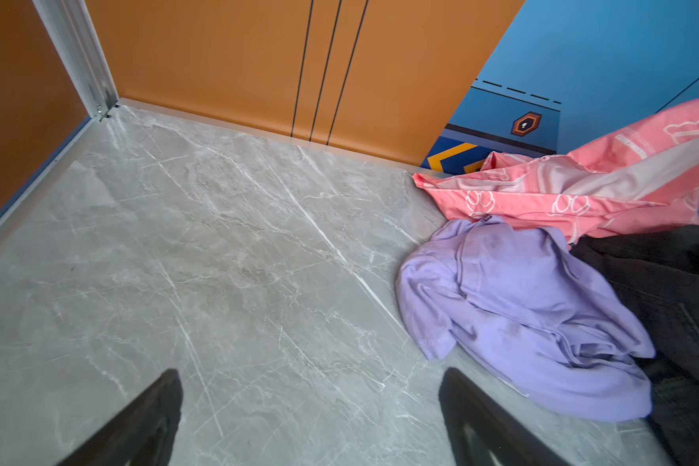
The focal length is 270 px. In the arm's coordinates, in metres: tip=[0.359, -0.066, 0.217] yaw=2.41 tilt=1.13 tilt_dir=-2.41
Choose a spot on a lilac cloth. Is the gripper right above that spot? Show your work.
Lilac cloth: at (495, 290)
Going straight down, the gripper lands at: (265, 426)
Offset right in the image ≈ 0.278 m
Offset up in the image ≈ 0.134 m
Image right, in the arm's axes = (cos(yaw), sin(yaw)) = (cos(2.41), sin(2.41)) = (-0.744, 0.668)
Image up, in the arm's axes = (-sin(yaw), cos(yaw)) = (-0.668, -0.744)
Move = offset right × image right + offset up × image up = 0.278 × (-0.744, 0.668) + 0.134 × (-0.668, -0.744) = (-0.296, 0.086) m
Goal = tip + move = (0.359, -0.066) + (-0.296, 0.086) = (0.063, 0.020) m
Length of the move = √((-0.296)² + 0.086²) = 0.308 m
Lined up (within 0.02 m)? 0.308 ≥ 0.02, so no
